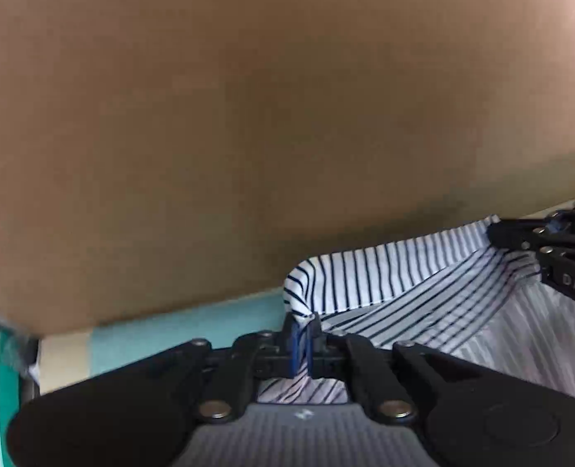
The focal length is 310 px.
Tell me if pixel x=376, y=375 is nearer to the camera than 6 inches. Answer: yes
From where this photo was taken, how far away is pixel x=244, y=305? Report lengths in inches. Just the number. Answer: 9
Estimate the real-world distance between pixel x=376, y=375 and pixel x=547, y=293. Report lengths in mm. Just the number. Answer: 201
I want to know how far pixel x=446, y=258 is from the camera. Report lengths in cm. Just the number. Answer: 20
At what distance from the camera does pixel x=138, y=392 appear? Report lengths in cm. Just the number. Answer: 6
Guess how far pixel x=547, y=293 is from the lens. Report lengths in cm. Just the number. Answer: 17
